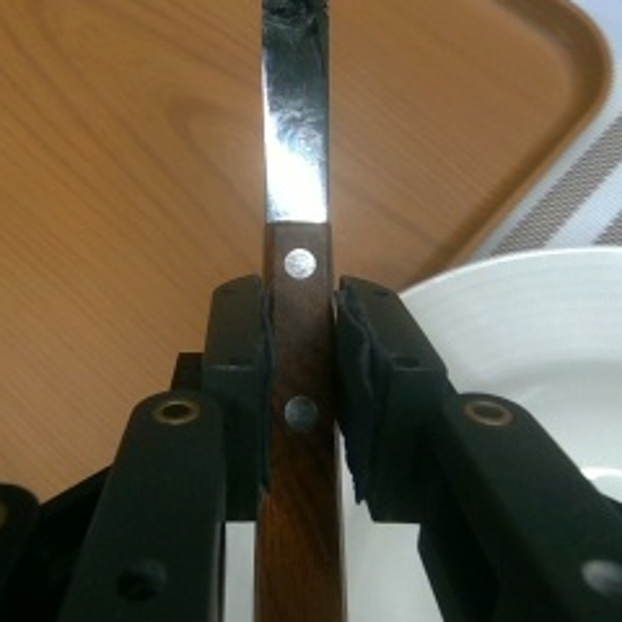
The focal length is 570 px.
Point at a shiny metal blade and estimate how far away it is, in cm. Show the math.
Pixel: (296, 138)
Edge pixels: (265, 111), (327, 111)
Size in pixels = 327 - 265 = 62 px
True size ≈ 1.1 cm
Depth = focal length × true size / size in pixels = 570 × 1.1 / 62 = 10.1 cm
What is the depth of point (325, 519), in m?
0.088
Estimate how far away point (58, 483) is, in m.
0.174
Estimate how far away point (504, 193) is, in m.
0.191
